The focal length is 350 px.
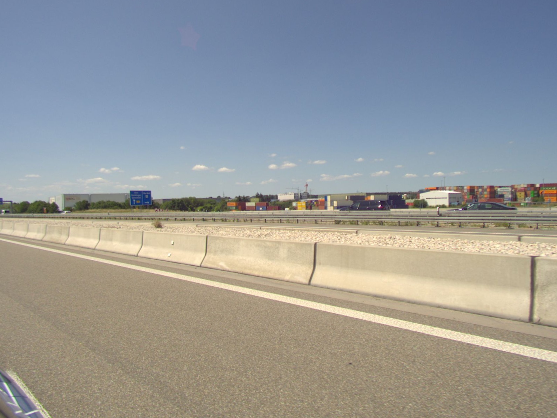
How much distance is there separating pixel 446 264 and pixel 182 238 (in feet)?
23.0

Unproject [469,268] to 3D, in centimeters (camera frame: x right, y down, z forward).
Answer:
(275, 83, 502)

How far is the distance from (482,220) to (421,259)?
1858cm

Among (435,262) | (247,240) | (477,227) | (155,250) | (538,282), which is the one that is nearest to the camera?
(538,282)

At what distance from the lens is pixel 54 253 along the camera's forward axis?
1274cm

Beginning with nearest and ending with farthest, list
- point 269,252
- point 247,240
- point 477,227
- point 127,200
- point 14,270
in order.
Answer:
point 269,252 → point 247,240 → point 14,270 → point 477,227 → point 127,200

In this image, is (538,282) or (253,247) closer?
(538,282)

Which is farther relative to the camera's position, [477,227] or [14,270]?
[477,227]

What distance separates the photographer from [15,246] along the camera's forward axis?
1627cm

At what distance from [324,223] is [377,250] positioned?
2482 centimetres

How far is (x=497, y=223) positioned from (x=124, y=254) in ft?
73.8

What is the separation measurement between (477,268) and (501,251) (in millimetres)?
716

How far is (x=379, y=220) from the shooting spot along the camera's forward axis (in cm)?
2552

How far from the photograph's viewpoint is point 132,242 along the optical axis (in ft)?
39.2

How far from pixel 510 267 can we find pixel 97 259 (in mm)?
10699

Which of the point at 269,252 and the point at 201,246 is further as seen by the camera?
the point at 201,246

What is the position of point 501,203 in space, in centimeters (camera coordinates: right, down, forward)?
(2037, -54, 3185)

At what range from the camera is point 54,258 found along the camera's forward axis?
11373mm

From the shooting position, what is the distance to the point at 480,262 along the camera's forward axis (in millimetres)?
4928

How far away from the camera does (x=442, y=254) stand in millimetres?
5251

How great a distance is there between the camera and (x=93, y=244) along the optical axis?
45.8 ft

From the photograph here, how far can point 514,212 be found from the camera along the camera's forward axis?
2164cm

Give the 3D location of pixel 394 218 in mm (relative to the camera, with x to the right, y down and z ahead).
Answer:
(8234, 647, 24744)
